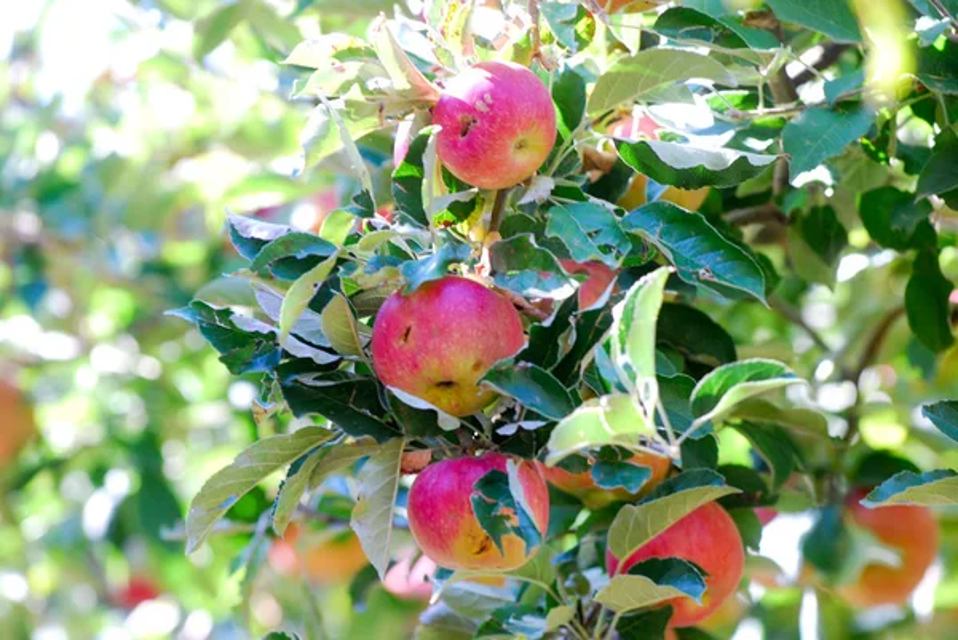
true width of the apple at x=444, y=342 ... 3 inches
